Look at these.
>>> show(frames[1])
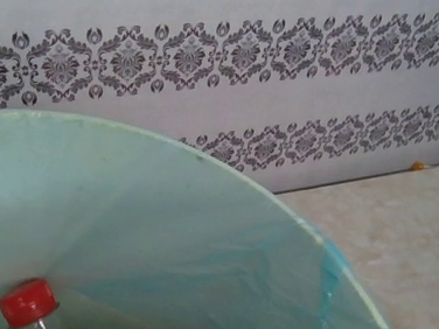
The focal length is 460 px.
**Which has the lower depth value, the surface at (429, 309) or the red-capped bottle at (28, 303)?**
red-capped bottle at (28, 303)

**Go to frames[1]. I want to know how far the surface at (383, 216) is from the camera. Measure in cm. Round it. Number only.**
63

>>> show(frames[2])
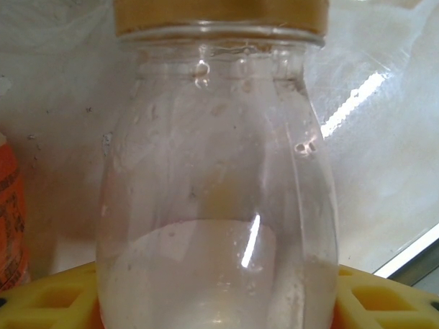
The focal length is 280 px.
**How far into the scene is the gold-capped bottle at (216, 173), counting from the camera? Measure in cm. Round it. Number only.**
6

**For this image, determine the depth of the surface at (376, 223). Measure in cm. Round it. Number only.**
10

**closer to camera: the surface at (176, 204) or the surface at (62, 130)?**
surface at (176, 204)

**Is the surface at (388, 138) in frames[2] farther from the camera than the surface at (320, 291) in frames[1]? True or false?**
false

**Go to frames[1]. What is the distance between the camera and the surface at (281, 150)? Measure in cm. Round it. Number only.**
59

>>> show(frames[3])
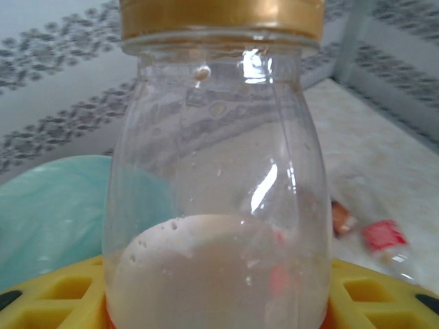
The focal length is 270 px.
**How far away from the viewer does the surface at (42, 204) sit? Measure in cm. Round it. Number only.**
35

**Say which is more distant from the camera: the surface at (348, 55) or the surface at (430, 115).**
surface at (348, 55)

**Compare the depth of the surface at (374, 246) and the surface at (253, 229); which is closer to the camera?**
surface at (253, 229)

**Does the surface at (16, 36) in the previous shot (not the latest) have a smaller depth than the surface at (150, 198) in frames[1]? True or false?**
true

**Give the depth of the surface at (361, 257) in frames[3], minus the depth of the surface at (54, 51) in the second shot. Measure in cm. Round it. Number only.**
42

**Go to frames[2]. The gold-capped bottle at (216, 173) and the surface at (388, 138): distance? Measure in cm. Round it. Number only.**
6

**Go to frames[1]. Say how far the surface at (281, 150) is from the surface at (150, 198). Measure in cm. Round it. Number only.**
39

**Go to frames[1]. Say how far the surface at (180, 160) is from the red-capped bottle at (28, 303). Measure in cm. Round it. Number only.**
13

